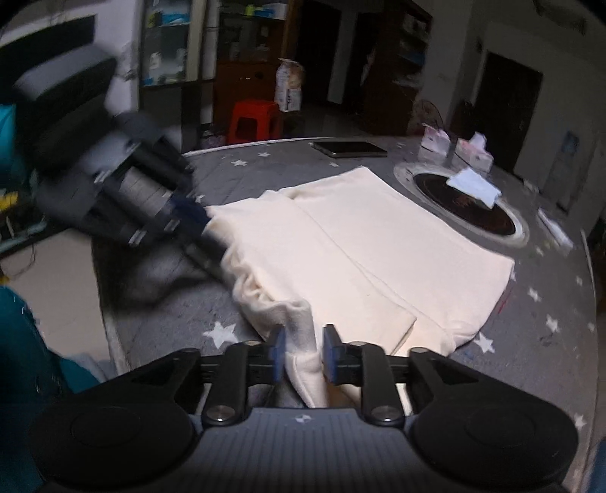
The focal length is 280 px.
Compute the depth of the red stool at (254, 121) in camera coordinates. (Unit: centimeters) 184.1 cm.
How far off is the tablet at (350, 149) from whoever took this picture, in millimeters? 541 mm.
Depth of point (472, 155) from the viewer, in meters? 0.701 m.
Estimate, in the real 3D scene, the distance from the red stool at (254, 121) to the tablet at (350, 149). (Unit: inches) 62.4 in.
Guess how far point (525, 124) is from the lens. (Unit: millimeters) 3010 mm.
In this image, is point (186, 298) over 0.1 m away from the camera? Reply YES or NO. YES.
